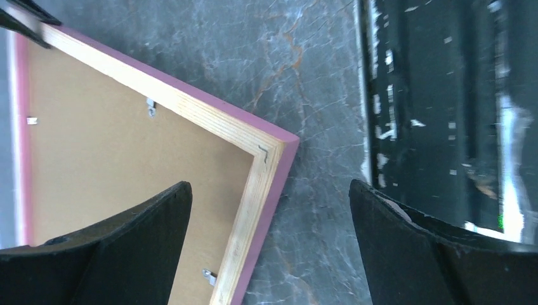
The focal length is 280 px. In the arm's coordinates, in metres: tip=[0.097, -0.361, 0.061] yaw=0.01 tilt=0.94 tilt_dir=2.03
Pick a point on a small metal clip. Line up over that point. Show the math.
Small metal clip: at (208, 276)
Where the gripper would land: (272, 186)
Offset right in the picture ≈ -0.073 m
Offset up in the picture ≈ -0.081 m
Picture right, in the arm's axes = (cos(yaw), sin(yaw)) = (cos(0.01), sin(0.01)) = (1.000, 0.010)
Picture up, in the arm's axes = (-sin(yaw), cos(yaw)) = (-0.010, 1.000)
Move = offset right × picture right + offset up × picture up = -0.073 × (1.000, 0.010) + (-0.081) × (-0.010, 1.000) = (-0.072, -0.082) m
Target = tip + move = (0.097, -0.361) + (-0.072, -0.082) = (0.025, -0.443) m
Distance to move = √((-0.072)² + (-0.082)²) = 0.109 m
Already lined up (within 0.02 m)? 0.109 ≥ 0.02, so no
